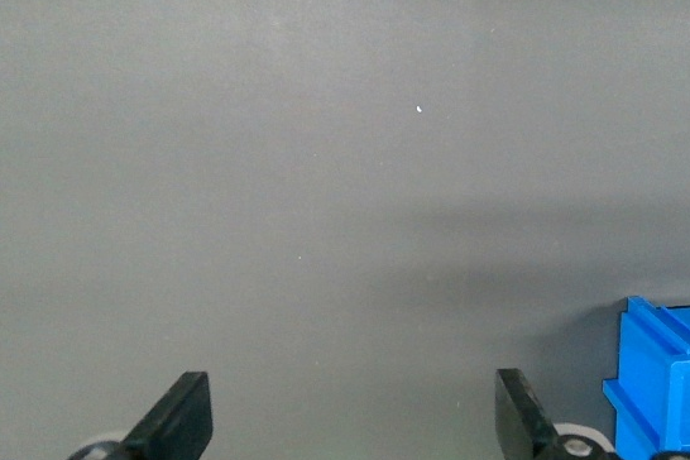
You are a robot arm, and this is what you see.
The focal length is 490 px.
**is the blue bin @ (680,364) on the gripper's right side
True or false?**
true

**How far should I advance the hand so its fingertips are level with the blue bin @ (680,364)? Use cm. Leave out the unit.**
30.3

